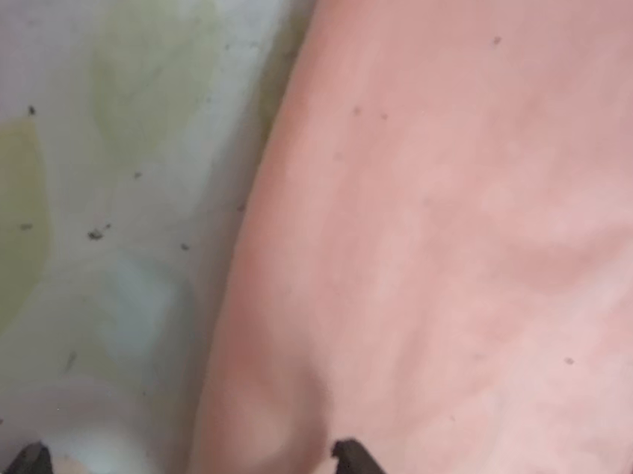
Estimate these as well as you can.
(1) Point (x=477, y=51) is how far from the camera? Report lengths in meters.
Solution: Its depth is about 0.091 m.
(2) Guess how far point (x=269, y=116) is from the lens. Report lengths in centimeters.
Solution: About 8.6 cm from the camera.
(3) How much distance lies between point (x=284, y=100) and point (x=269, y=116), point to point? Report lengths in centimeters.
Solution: ~0.4 cm
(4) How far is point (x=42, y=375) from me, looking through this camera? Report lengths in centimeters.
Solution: I'd estimate 8.5 cm.
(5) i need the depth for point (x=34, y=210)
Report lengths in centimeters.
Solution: Its depth is about 7.3 cm.
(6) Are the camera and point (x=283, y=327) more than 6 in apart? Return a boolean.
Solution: False
